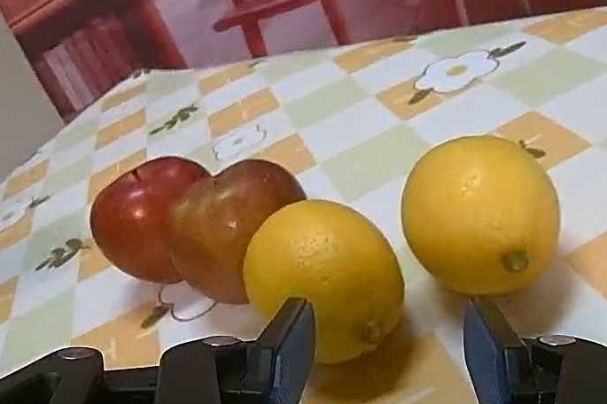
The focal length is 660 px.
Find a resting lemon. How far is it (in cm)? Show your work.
Position in the image: (316, 250)
Endpoints: (262, 223), (391, 330)
Size in the image = sqrt((391 - 262)^2 + (330 - 223)^2) = 168 px
Actual size ≈ 6.0 cm
Depth = focal length * actual size / size in the image = 660 * 6.0 / 168 = 23.6 cm
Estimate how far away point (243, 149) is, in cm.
44.1
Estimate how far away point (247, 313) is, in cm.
28.9
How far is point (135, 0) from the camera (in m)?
0.887
